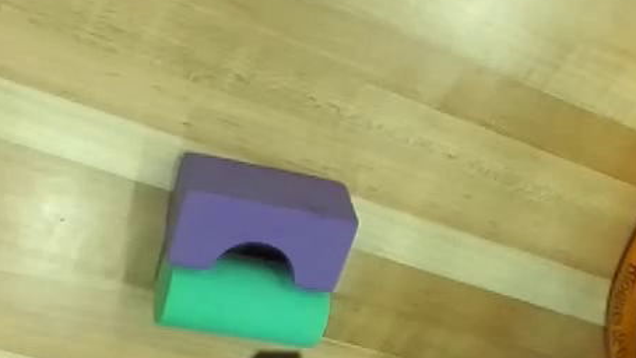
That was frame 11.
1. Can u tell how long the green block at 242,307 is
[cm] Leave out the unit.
7.7
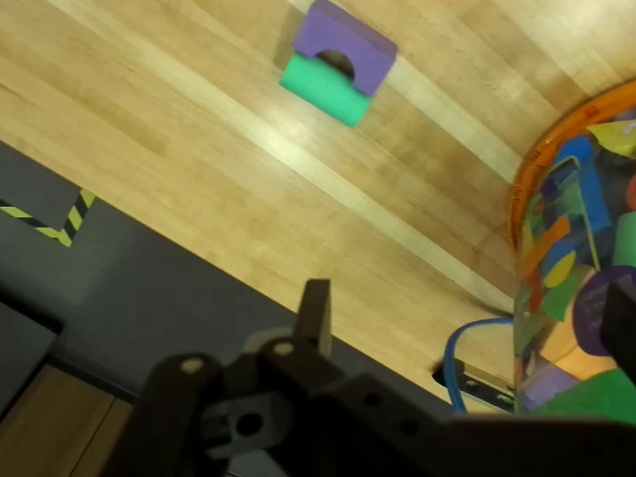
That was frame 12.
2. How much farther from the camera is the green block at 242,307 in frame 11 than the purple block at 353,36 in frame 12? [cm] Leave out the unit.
6.2
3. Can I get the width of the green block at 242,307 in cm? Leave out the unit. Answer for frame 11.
3.5
